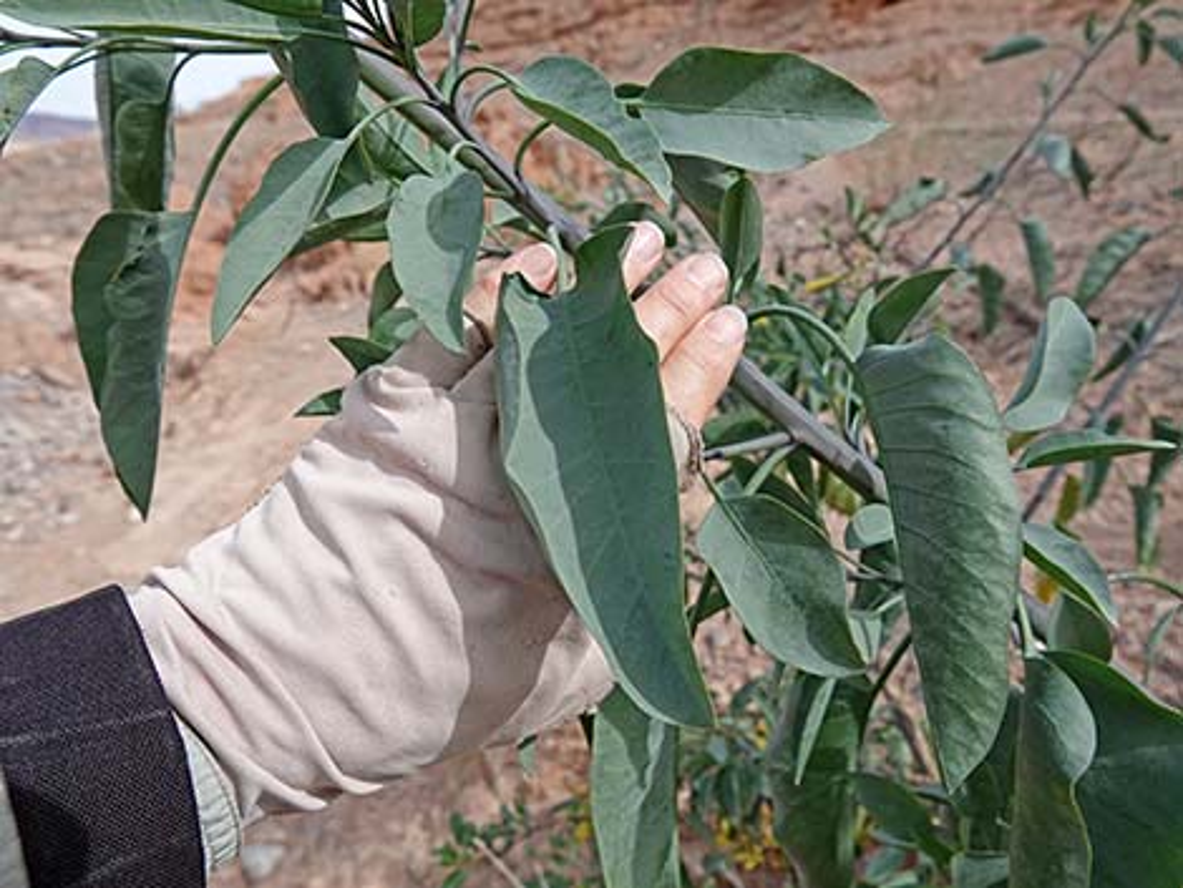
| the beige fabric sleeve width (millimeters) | 103 |
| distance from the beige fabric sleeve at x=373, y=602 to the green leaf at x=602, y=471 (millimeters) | 121 |
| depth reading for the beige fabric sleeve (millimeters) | 509 |
